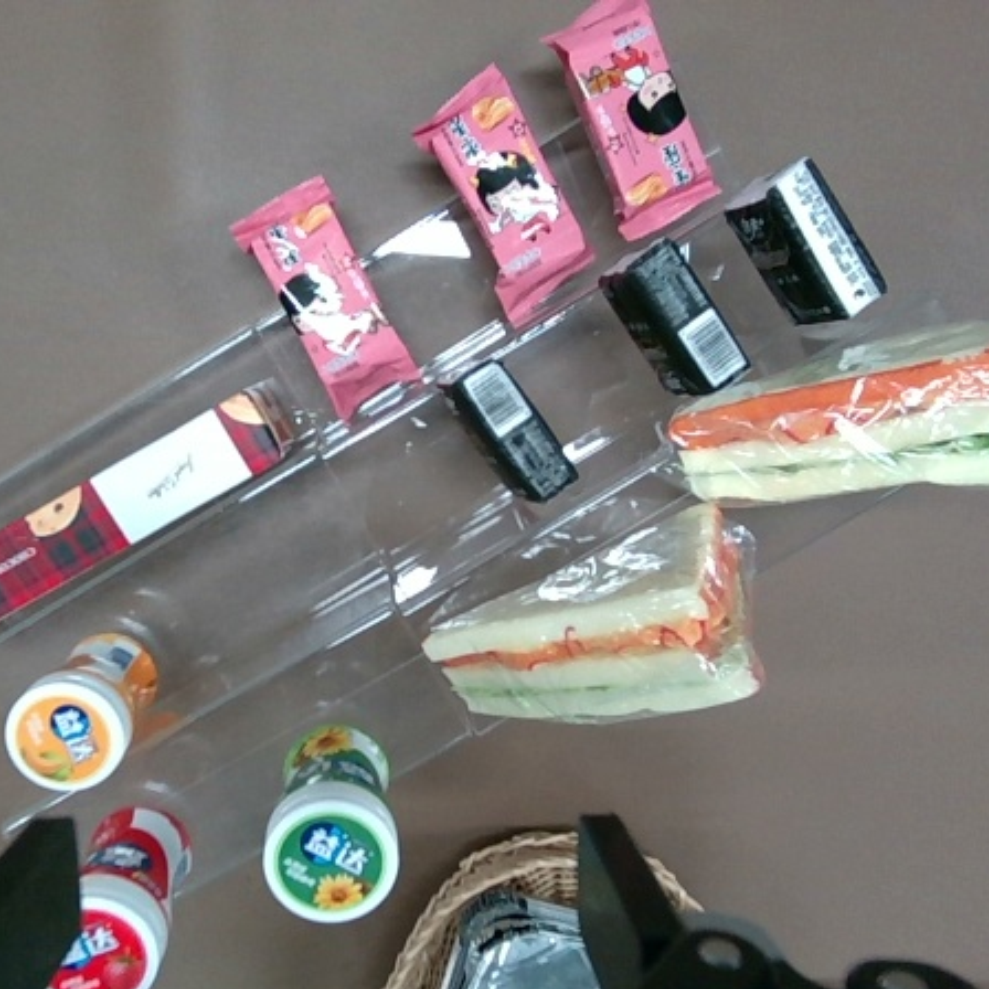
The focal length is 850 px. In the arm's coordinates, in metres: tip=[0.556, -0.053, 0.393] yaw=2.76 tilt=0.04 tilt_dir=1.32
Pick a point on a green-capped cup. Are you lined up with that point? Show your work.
Green-capped cup: at (332, 839)
Where the gripper would land: (374, 513)
Gap right in the image ≈ -0.015 m
Gap up in the image ≈ -0.099 m
Image right, in the arm's axes = (cos(yaw), sin(yaw)) = (cos(2.76), sin(2.76)) = (-0.928, 0.372)
Image up, in the arm's axes = (-sin(yaw), cos(yaw)) = (-0.372, -0.928)
Move = gap right × image right + gap up × image up = -0.015 × (-0.928, 0.372) + (-0.099) × (-0.372, -0.928) = (0.051, 0.086) m
Goal = tip + move = (0.556, -0.053) + (0.051, 0.086) = (0.607, 0.033) m
Length of the move = √(0.051² + 0.086²) = 0.100 m
Lined up (within 0.02 m)? 0.100 ≥ 0.02, so no
